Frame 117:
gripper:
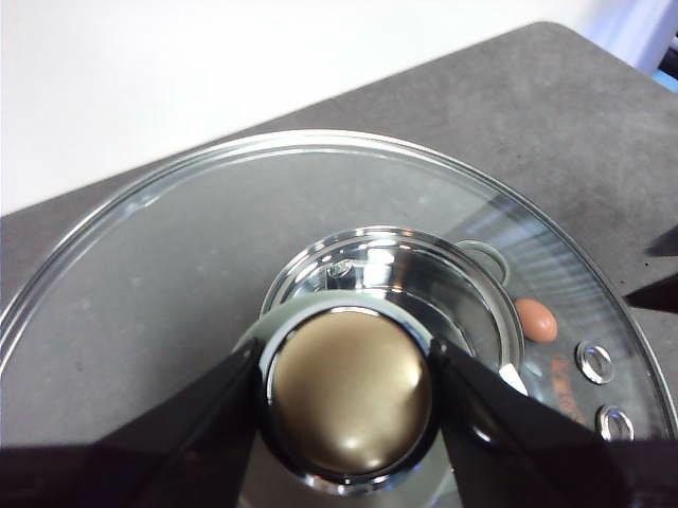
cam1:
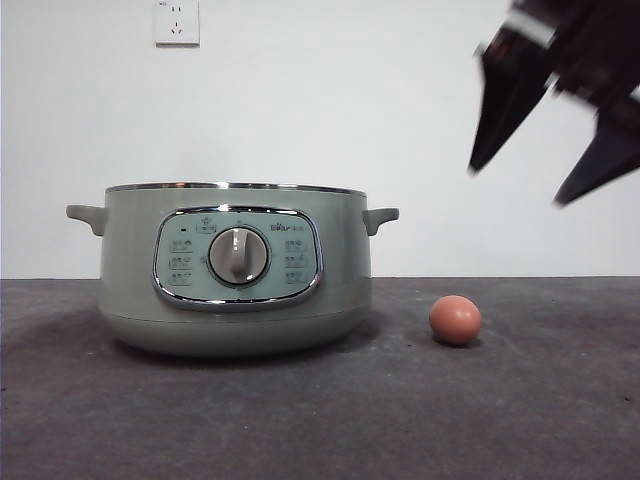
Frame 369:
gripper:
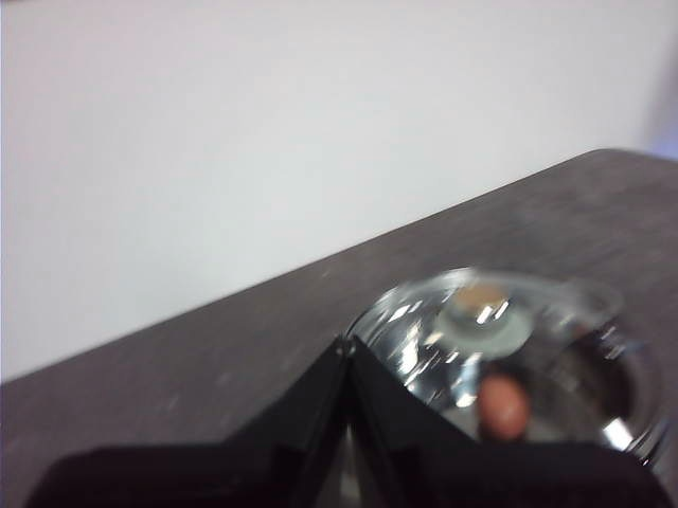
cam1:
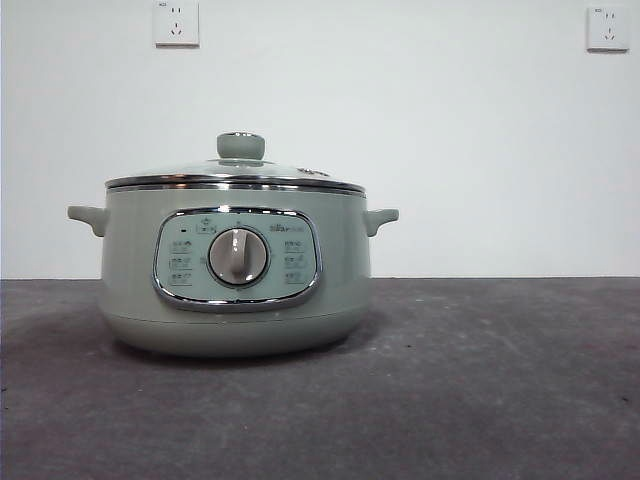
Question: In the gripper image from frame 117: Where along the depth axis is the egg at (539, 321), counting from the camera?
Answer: 53.6 cm.

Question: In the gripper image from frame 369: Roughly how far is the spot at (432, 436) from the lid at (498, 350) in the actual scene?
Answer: 27.9 cm.

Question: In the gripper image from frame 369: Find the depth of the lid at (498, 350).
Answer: 34.0 cm.

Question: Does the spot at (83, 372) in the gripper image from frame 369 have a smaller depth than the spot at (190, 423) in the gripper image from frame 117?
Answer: Nope.

